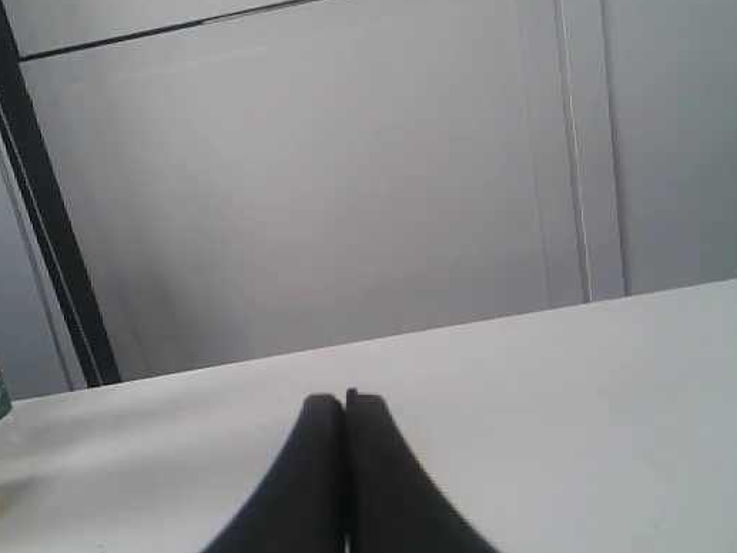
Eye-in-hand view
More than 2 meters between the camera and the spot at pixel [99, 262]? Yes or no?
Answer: no
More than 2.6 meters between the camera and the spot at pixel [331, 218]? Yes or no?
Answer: no
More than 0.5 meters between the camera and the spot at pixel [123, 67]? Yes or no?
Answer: yes
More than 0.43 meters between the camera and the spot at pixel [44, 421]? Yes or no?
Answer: yes
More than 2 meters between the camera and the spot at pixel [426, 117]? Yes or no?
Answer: no
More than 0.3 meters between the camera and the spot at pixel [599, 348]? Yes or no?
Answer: yes
